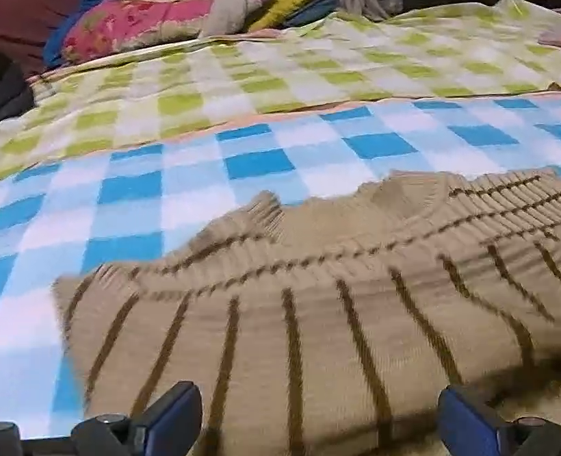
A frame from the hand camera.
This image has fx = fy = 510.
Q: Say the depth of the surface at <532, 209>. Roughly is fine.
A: About 32 cm.
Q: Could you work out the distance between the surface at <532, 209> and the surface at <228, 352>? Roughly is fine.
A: About 23 cm.
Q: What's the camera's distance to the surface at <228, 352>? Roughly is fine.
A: About 20 cm.
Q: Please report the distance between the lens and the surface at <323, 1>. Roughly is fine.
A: About 174 cm.
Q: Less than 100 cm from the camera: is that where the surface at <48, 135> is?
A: Yes.
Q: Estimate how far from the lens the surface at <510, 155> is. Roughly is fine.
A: About 43 cm.
